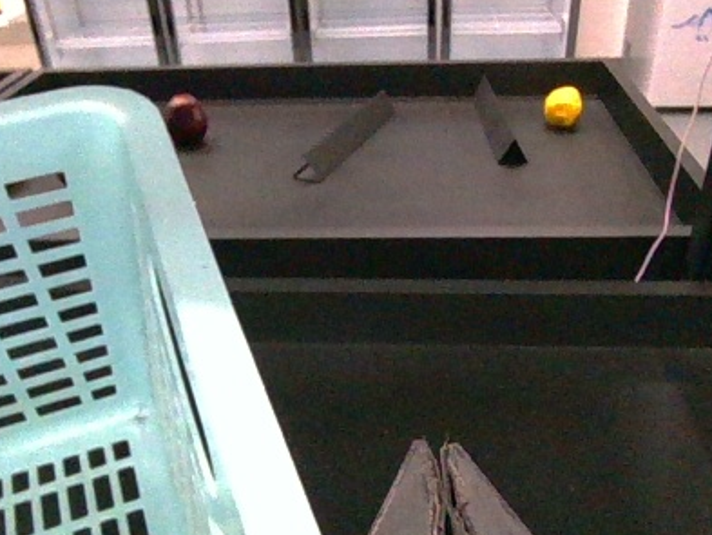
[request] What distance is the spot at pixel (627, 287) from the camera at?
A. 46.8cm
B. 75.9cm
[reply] B.
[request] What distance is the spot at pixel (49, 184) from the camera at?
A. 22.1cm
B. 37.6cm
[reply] B.
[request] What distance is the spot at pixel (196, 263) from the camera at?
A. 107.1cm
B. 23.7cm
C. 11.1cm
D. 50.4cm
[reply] B.
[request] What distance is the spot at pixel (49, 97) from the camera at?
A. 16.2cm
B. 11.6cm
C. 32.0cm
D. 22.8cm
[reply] C.
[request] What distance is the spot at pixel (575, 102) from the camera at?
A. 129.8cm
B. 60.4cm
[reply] A.
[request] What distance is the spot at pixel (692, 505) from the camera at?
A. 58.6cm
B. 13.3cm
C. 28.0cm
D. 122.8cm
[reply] A.
